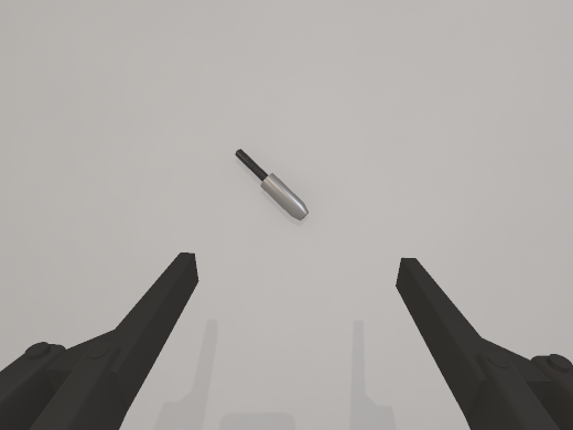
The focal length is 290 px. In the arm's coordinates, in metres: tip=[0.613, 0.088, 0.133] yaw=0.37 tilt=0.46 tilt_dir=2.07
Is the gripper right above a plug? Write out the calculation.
Plug: at (276, 189)
Spot straight below the gripper: (303, 258)
Gap right in the picture ≈ -0.020 m
Gap up in the picture ≈ 0.048 m
Picture right, in the arm's axes = (cos(yaw), sin(yaw)) = (cos(0.37), sin(0.37)) = (0.932, 0.362)
Picture up, in the arm's axes = (-sin(yaw), cos(yaw)) = (-0.362, 0.932)
Move = gap right · picture right + gap up · picture up = -0.020 · (0.932, 0.362) + 0.048 · (-0.362, 0.932) = (-0.036, 0.037) m
New position = tip + move = (0.613, 0.088) + (-0.036, 0.037) = (0.577, 0.125) m
Distance to move = √((-0.036)² + 0.037²) = 0.052 m
Lined up (within 0.02 m)? 0.052 ≥ 0.02, so no
